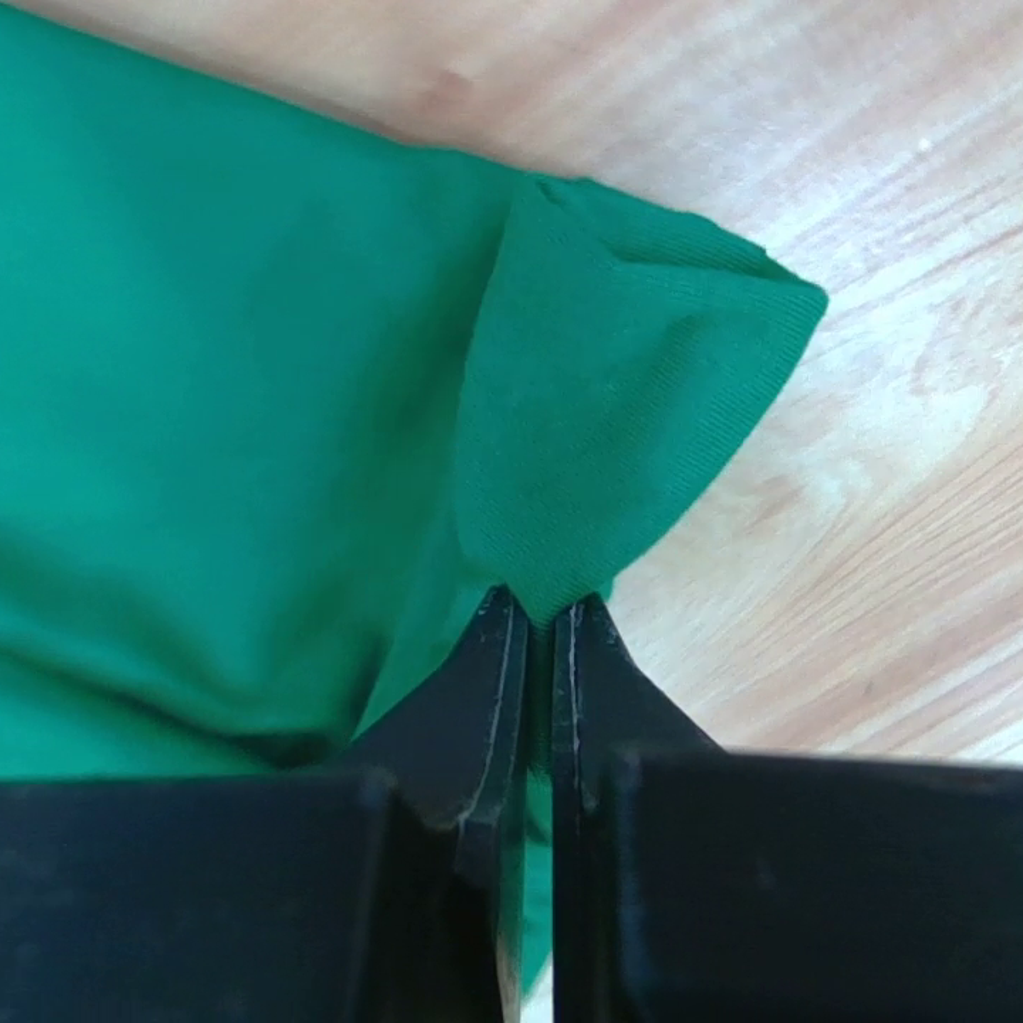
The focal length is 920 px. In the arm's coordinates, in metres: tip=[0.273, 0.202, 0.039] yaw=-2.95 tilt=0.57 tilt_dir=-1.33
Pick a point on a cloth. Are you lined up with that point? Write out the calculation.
Cloth: pixel (155, 378)
Where the gripper would land: (540, 564)
Gap right in the image: about -0.065 m
Gap up in the image: about 0.036 m
Image right, in the arm's axes = (cos(yaw), sin(yaw)) = (cos(-2.95), sin(-2.95)) = (-0.982, -0.190)
Image up, in the arm's axes = (-sin(yaw), cos(yaw)) = (0.190, -0.982)
Move = gap right * image right + gap up * image up = -0.065 * (-0.982, -0.190) + 0.036 * (0.190, -0.982) = (0.071, -0.023) m
Goal = tip + move = (0.273, 0.202) + (0.071, -0.023) = (0.344, 0.179) m
Length of the move = sqrt(0.071^2 + (-0.023)^2) = 0.075 m
Lined up (within 0.02 m)? 0.075 >= 0.02, so no
